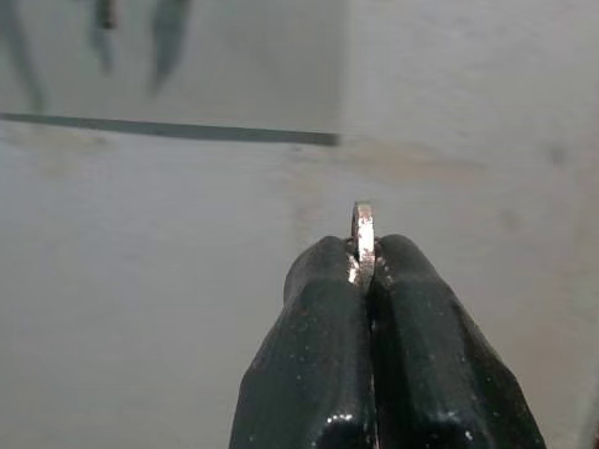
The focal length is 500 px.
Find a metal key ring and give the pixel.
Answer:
(363,229)

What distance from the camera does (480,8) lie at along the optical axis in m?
0.341

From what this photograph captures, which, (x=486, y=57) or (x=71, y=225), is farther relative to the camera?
(x=71, y=225)

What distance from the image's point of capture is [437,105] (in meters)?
0.369

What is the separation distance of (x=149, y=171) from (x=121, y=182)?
2.7 cm

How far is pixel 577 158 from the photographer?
0.371m

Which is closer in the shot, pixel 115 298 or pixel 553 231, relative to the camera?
pixel 553 231

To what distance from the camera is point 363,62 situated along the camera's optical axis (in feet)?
1.190

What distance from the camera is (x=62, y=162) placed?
0.426 meters

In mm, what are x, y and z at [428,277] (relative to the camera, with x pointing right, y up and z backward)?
(20, -8, -77)

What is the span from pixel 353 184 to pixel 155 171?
0.163m

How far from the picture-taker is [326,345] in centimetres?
6.3

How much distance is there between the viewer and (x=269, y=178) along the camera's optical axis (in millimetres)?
408

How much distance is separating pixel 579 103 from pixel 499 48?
7.2 centimetres

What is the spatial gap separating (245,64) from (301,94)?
0.046m

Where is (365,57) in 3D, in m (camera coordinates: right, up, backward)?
(0.048, 0.120, -0.361)

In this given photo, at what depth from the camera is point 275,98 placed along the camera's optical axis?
380mm

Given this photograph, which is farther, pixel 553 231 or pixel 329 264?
pixel 553 231
